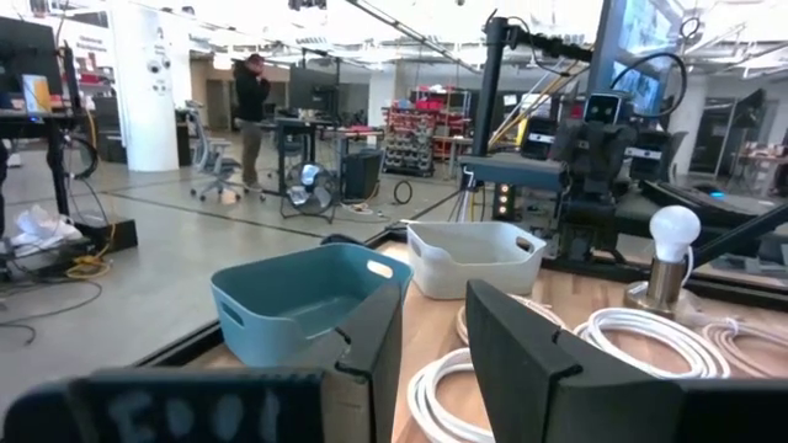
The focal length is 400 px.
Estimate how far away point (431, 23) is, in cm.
443.4
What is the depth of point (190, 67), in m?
4.62
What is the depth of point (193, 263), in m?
2.36
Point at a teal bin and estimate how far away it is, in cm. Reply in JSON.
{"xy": [288, 295], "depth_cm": 49.1}
